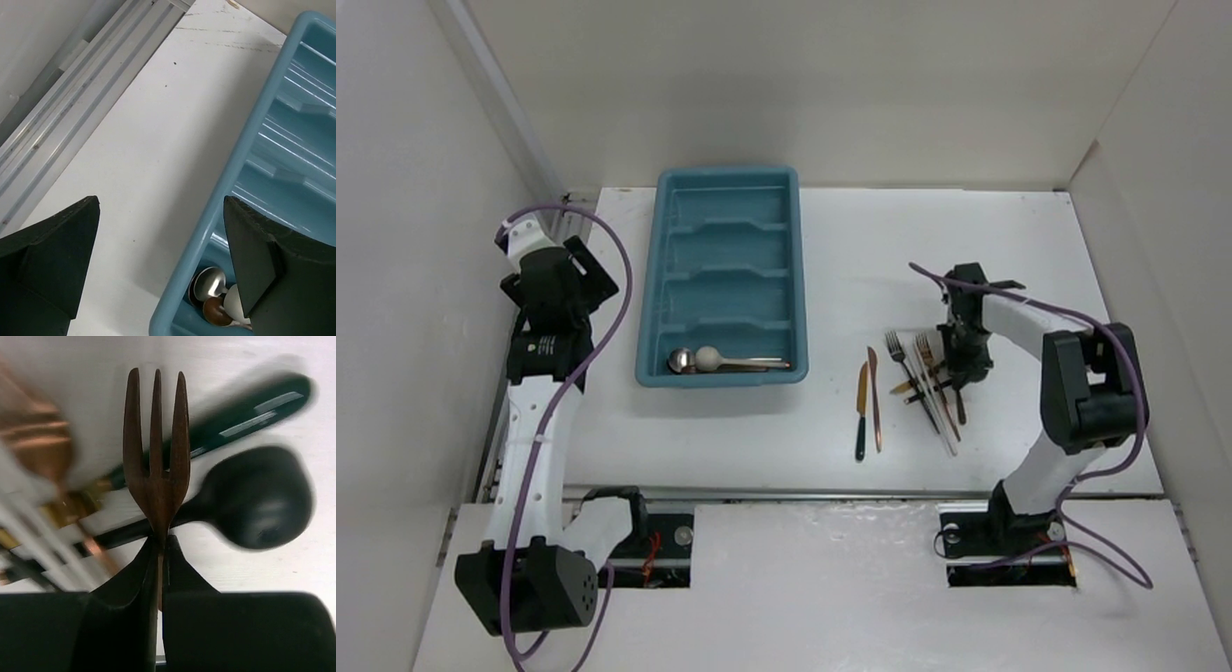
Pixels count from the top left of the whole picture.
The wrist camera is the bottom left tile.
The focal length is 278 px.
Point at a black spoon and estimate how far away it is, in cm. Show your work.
Position in the image: (264, 500)
Endpoints: (204, 480), (311, 512)
Apparent size = sqrt((311 - 204)^2 + (512 - 480)^2) = 112 px
Actual size: about 5.0 cm
Depth = focal length * actual size / apparent size = 278 * 5.0 / 112 = 12.4 cm
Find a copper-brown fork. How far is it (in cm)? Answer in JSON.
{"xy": [157, 462], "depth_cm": 10.6}
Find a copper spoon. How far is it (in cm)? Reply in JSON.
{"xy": [40, 441], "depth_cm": 10.1}
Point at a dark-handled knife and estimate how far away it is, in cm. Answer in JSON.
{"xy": [249, 409], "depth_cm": 9.9}
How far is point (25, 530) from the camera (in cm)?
13.9
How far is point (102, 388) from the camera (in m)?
0.094
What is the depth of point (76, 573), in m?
0.168
